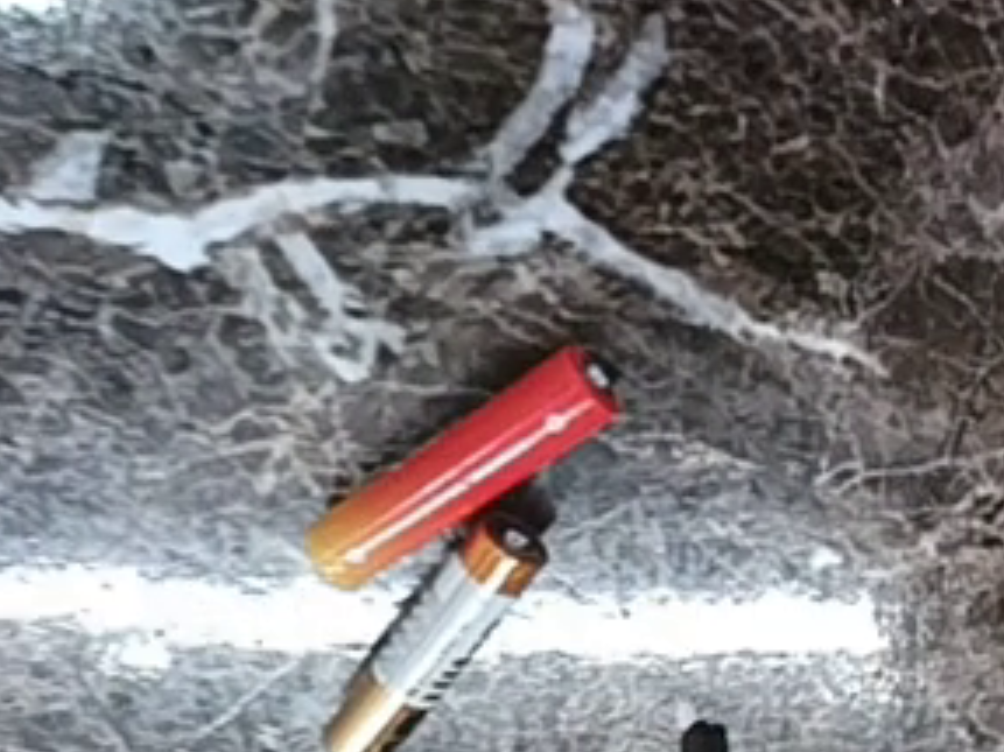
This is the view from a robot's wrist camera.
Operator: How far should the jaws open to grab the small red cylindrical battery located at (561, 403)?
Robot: 1.0 cm.
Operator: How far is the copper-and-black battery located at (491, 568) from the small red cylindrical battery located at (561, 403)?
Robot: 2.4 cm.
